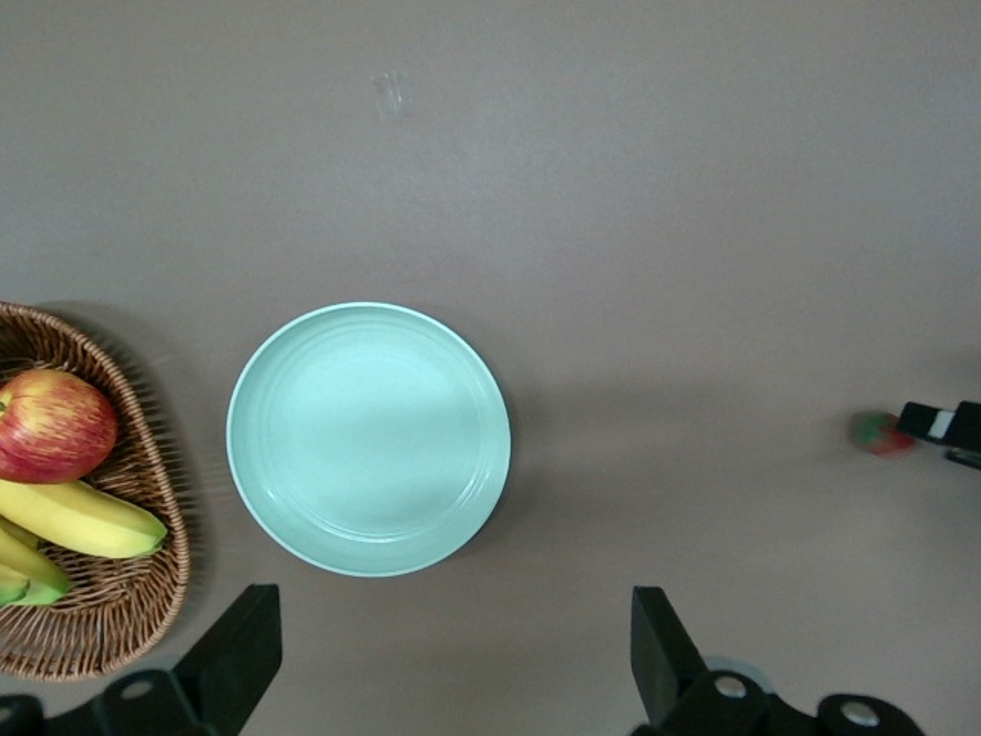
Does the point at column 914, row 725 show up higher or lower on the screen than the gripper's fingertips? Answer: The point at column 914, row 725 is lower in the photo.
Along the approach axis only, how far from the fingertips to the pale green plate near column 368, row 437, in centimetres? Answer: Looks like 27 cm.
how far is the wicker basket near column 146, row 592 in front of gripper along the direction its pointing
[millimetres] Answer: 269 mm from the fingertips.
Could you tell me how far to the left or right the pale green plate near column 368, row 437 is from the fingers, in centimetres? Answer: Probably 8 cm left.
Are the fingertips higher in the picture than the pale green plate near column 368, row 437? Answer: No.
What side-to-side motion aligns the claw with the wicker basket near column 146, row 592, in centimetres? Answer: Probably 25 cm left.
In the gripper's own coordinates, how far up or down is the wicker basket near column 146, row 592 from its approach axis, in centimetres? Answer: It's 13 cm down.
